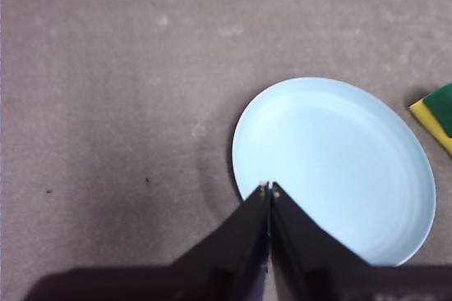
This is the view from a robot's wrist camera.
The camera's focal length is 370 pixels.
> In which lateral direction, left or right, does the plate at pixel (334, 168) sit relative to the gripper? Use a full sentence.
Relative to the end effector, the plate at pixel (334, 168) falls on the right.
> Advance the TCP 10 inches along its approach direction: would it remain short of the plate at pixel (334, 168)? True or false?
False
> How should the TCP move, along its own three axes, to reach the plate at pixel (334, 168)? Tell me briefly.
You'd move 2.6 inches right, 4.2 inches down and 8.7 inches forward.
